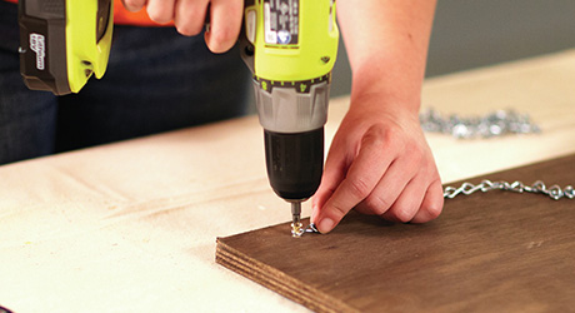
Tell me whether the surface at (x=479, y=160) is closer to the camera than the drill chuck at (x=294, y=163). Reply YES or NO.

NO

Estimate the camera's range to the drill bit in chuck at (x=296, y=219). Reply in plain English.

The depth of the drill bit in chuck at (x=296, y=219) is 0.897 m.

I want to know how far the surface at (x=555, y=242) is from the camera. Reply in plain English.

In camera coordinates, the surface at (x=555, y=242) has a depth of 0.895 m.

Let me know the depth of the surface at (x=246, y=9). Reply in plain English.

From the lens, the surface at (x=246, y=9) is about 0.822 m away.

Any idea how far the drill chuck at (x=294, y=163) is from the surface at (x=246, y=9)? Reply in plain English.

The distance from the drill chuck at (x=294, y=163) to the surface at (x=246, y=9) is 0.118 m.

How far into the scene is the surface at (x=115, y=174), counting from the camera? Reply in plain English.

From the viewpoint of this photo, the surface at (x=115, y=174) is 1.068 m away.

